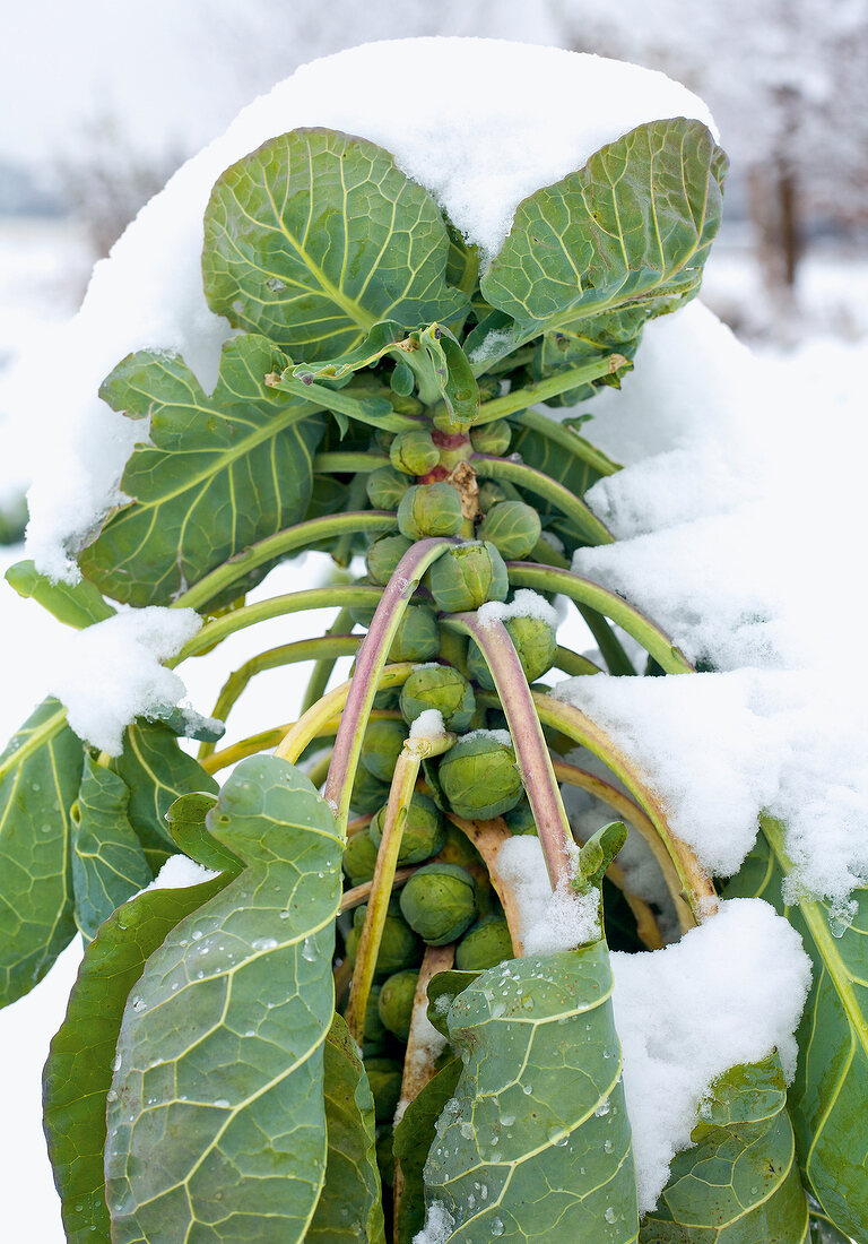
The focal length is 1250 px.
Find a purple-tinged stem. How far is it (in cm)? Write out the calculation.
Position in the image: (373, 670)
Edges: (341, 831), (418, 540)
Size in pixels = √((418 − 341)² + (831 − 540)²) = 301 px
Physical size ≈ 10.0 cm
Depth = focal length × physical size ÷ size in pixels = 1250 × 10.0 ÷ 301 = 41.5 cm
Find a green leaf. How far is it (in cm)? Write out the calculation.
Position in the image: (202, 471)
Edges: (128, 602), (272, 346)
Size in pixels = √((272 − 128)² + (602 − 346)²) = 294 px
Physical size ≈ 11.4 cm
Depth = focal length × physical size ÷ size in pixels = 1250 × 11.4 ÷ 294 = 48.5 cm
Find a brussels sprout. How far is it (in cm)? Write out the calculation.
Position in the image: (480, 776)
Edges: (470, 734), (488, 818)
Size in pixels = √((488 − 470)² + (818 − 734)²) = 86 px
Physical size ≈ 3.0 cm
Depth = focal length × physical size ÷ size in pixels = 1250 × 3.0 ÷ 86 = 43.6 cm
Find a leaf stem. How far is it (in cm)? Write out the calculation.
Position in the image: (279, 550)
Edges: (172, 602), (385, 510)
Size in pixels = √((385 − 172)² + (602 − 510)²) = 232 px
Physical size ≈ 9.2 cm
Depth = focal length × physical size ÷ size in pixels = 1250 × 9.2 ÷ 232 = 49.6 cm
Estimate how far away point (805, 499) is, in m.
0.502
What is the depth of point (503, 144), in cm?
43.8
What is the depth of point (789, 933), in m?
0.404
